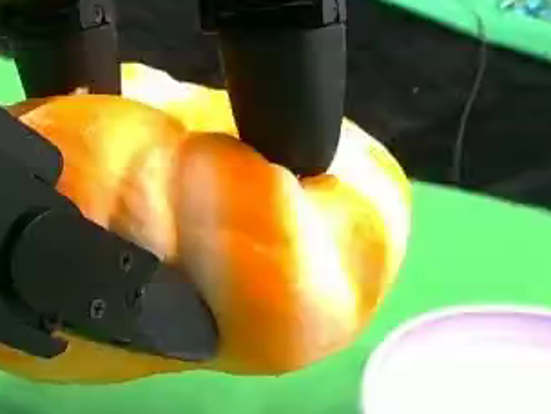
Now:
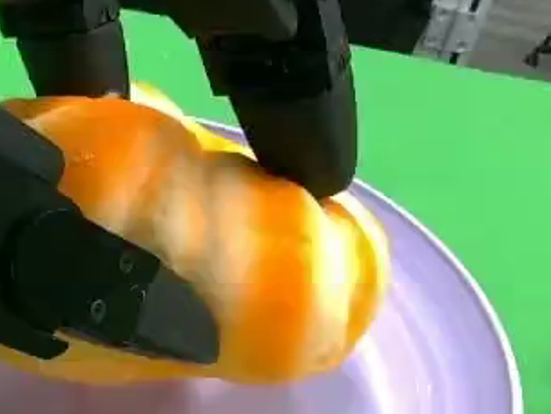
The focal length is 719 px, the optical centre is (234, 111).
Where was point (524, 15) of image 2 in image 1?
out of view
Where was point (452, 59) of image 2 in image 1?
out of view
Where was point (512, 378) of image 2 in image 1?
out of view
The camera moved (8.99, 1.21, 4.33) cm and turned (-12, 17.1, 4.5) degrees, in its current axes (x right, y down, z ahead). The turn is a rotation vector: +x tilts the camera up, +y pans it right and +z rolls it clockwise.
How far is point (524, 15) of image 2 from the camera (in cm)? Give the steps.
In image 1: out of view, so can't triangulate
Depth ≈ 443.0 cm
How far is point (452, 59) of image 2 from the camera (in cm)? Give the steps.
In image 1: out of view, so can't triangulate
Depth ≈ 103.1 cm
